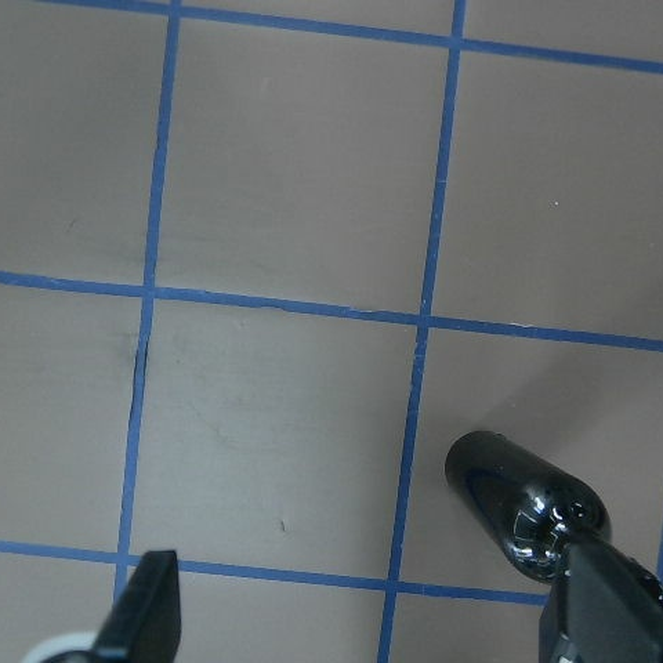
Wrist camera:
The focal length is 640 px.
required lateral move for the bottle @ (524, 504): Right
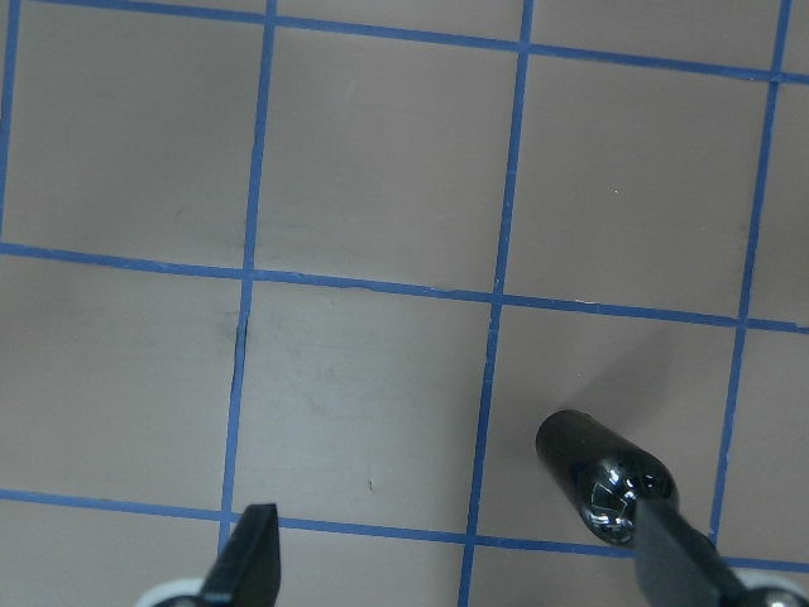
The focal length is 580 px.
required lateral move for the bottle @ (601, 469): Right
